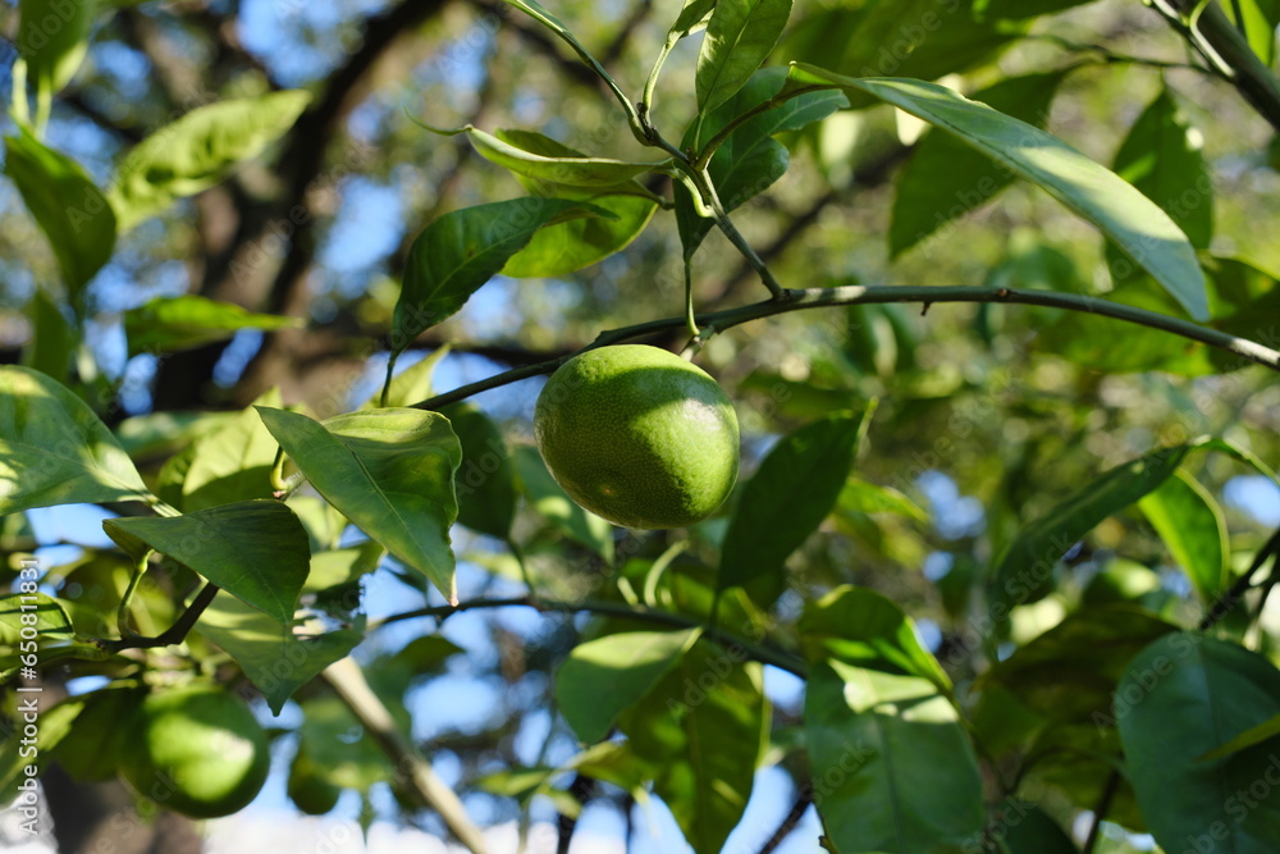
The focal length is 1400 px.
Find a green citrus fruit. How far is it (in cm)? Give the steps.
Location: (639, 437)
Edge pixels: (544, 388), (731, 483)
Size in pixels = √((731 - 544)² + (483 - 388)²) = 210 px
Actual size ≈ 5.9 cm
Depth = focal length · actual size / size in pixels = 1400 · 5.9 / 210 = 39.3 cm
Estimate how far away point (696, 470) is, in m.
0.40
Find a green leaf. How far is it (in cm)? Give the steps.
Location: (1048, 173)
Edge pixels: (795, 65), (1202, 273)
Size in pixels = √((1202 - 795)² + (273 - 65)²) = 457 px
Actual size ≈ 10.6 cm
Depth = focal length · actual size / size in pixels = 1400 · 10.6 / 457 = 32.5 cm
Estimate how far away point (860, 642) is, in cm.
51.9
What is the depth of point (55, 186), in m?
0.58
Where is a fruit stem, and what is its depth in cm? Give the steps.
Location: (172, 630)
Edge pixels: (109, 651), (219, 588)
Size in pixels = √((219 - 109)² + (651 - 588)²) = 127 px
Actual size ≈ 3.4 cm
Depth = focal length · actual size / size in pixels = 1400 · 3.4 / 127 = 37.5 cm
